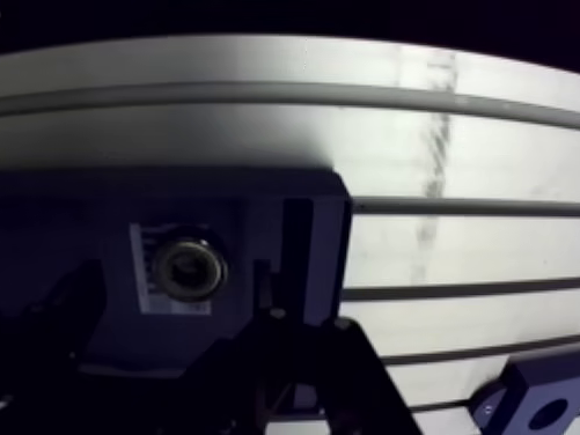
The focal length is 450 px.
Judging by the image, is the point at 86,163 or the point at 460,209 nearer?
the point at 86,163

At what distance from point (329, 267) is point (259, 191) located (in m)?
0.043

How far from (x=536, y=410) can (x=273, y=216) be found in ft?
0.761

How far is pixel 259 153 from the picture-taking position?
0.186 metres

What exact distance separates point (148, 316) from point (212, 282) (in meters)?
0.047

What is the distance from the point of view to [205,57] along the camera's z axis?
16.6 cm

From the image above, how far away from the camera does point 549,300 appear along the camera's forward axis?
240 millimetres

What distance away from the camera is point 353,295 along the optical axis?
0.748 feet

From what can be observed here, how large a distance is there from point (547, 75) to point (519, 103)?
0.81 inches

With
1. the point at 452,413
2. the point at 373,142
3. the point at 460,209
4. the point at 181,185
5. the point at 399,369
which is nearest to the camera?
the point at 181,185

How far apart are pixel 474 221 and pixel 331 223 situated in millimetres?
86

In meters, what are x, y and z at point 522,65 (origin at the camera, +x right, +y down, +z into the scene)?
(0.108, -0.070, 0.176)

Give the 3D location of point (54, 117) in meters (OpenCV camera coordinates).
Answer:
(-0.101, -0.044, 0.170)

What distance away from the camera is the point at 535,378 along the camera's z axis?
246 mm

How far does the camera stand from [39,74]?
0.525ft

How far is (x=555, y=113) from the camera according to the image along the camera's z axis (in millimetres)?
194

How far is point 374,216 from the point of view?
0.670 feet

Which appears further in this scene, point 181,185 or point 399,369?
point 399,369

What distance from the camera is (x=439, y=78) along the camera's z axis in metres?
0.177

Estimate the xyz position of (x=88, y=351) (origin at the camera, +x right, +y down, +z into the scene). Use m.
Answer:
(-0.112, 0.075, 0.221)

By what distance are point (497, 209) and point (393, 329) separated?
86mm

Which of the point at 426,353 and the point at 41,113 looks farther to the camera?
the point at 426,353

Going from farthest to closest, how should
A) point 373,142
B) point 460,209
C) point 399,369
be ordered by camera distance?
point 399,369, point 460,209, point 373,142
